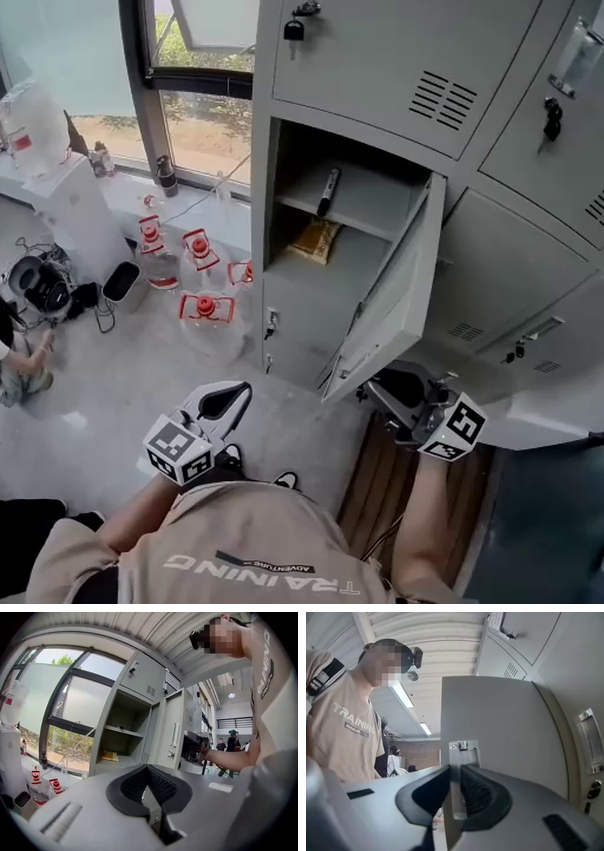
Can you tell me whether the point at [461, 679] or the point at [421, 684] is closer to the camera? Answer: point at [461, 679]
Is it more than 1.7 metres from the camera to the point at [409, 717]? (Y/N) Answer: Y
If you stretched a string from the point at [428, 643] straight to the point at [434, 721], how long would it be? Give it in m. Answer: 2.9
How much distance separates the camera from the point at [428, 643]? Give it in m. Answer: 1.0
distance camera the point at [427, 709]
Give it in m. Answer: 2.8
